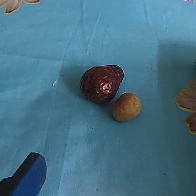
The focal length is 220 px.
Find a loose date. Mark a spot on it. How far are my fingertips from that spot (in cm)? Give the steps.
Where the fingertips would meet: at (127, 149), depth ≈ 13.1 cm
Loose date: at (101, 84), depth ≈ 18.3 cm
Ahead = object depth - fingertip depth = 18.3 - 13.1 = 5.2 cm
Right of the fingertips ≈ -2.2 cm
Down from the fingertips ≈ -4.2 cm
Total distance = sqrt(ahead^2 + right^2 + down^2) = sqrt(5.2^2 + (-2.2)^2 + (-4.2)^2) = 7.0 cm
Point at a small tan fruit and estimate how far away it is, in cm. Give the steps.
Position in the image: (125, 107)
Edge pixels: (114, 119), (137, 97)
Size in pixels = sqrt((137 - 114)^2 + (119 - 97)^2) = 32 px
Actual size ≈ 2.7 cm
Depth = focal length * actual size / size in pixels = 220 * 2.7 / 32 = 18.6 cm
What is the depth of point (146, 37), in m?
0.26
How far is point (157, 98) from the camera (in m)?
0.21
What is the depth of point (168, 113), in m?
0.20
